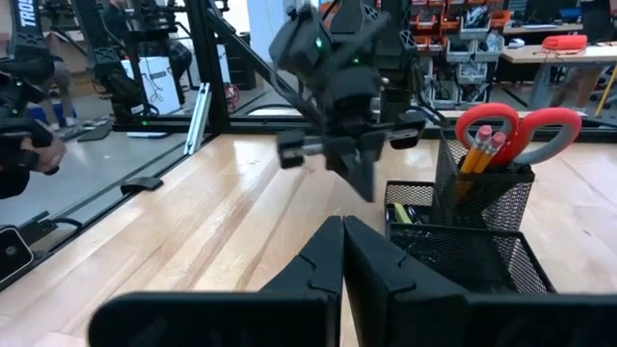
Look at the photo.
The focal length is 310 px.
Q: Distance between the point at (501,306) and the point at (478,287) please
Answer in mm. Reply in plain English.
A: Taking depth into account, the point at (501,306) and the point at (478,287) are 263 mm apart.
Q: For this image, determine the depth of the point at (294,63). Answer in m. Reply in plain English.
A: The camera is separated from the point at (294,63) by 0.356 m.
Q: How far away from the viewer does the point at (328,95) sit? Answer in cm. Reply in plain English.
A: The depth of the point at (328,95) is 35.1 cm.
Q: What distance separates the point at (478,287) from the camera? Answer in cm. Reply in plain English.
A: Relative to the camera, the point at (478,287) sits at a depth of 25.6 cm.
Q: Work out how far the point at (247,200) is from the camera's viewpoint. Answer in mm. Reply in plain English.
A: From the lens, the point at (247,200) is about 419 mm away.
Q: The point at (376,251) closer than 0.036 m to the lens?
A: No.
